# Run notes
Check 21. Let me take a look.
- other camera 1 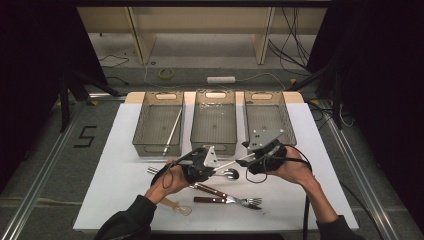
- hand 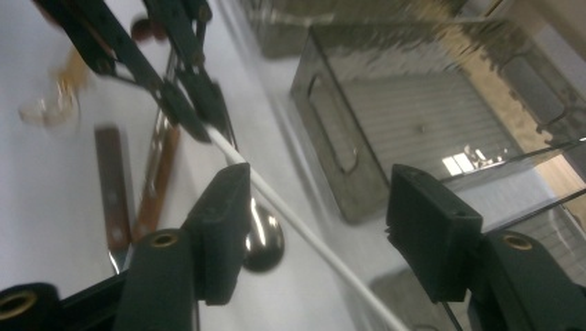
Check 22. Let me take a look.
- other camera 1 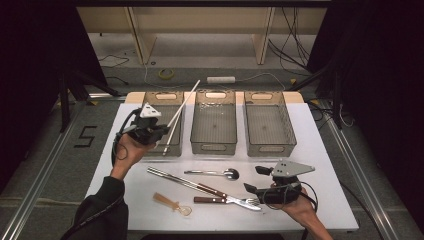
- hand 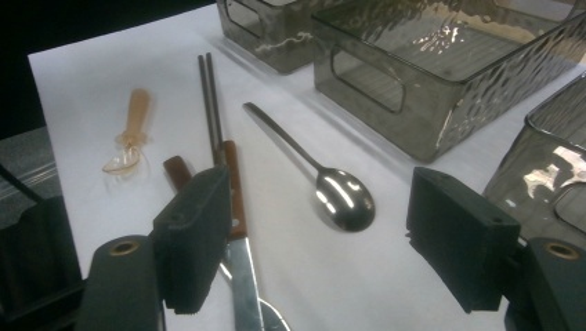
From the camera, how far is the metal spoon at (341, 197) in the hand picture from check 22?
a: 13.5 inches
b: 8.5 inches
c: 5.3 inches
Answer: b
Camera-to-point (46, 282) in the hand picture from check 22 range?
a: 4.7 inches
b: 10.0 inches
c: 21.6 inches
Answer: b
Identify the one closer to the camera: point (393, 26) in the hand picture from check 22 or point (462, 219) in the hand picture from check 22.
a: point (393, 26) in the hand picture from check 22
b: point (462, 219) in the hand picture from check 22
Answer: b
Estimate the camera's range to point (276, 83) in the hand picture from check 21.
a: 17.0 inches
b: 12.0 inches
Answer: b
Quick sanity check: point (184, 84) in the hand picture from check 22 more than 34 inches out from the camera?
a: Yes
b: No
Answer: b
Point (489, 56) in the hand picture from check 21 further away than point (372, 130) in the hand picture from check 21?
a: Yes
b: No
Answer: a
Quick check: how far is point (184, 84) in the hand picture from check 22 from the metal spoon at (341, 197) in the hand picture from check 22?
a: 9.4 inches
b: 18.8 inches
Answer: a
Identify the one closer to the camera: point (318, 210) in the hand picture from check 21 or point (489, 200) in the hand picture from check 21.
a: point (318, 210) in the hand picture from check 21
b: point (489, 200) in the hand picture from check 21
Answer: a
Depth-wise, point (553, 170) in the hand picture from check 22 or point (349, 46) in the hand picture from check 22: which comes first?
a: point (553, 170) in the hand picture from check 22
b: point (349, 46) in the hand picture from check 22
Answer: a
